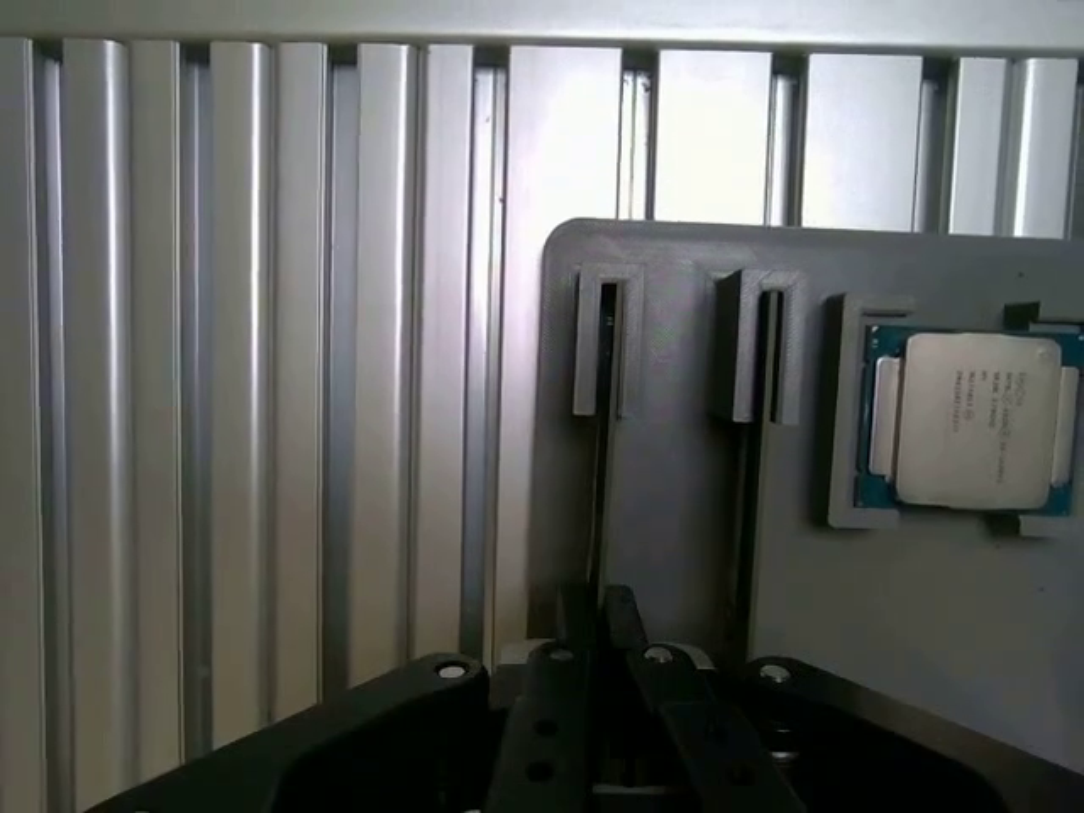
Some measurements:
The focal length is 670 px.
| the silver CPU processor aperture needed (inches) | 2 |
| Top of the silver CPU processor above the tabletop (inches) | 1 |
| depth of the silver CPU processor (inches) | 6 |
